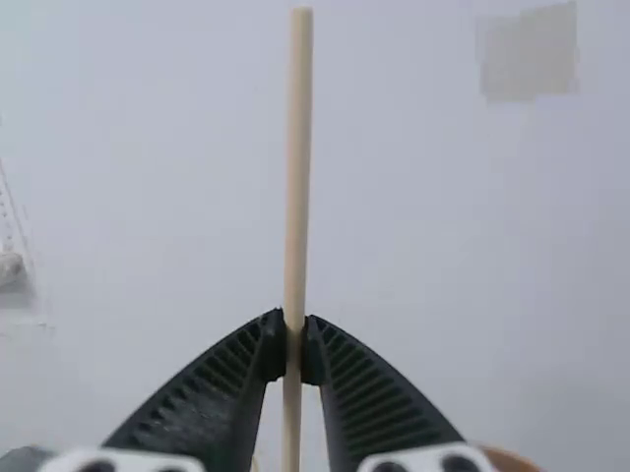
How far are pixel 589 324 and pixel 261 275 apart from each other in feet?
0.85

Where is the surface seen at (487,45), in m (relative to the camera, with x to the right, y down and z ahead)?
(0.121, -0.128, 0.308)

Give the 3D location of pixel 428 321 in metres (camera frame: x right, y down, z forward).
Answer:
(0.097, 0.073, 0.367)

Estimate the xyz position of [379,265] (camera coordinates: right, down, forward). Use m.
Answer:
(0.057, 0.028, 0.369)

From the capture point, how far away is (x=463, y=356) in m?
0.36

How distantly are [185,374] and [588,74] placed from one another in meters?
0.32

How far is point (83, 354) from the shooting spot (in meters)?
0.50

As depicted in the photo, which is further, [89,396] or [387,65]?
[89,396]

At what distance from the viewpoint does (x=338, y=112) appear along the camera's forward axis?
1.127ft

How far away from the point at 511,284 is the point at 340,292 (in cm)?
13.5

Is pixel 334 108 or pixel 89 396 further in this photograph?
pixel 89 396

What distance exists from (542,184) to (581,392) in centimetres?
16.1

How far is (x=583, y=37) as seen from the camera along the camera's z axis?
292 millimetres

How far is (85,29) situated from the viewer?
0.37 meters

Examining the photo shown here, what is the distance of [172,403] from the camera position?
8.8 centimetres

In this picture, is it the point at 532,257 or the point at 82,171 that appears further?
the point at 82,171

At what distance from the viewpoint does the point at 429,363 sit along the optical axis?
0.38m

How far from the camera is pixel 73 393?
0.53 metres

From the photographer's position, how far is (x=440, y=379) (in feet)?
1.23

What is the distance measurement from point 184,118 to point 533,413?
0.37 meters

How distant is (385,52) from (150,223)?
0.844 ft
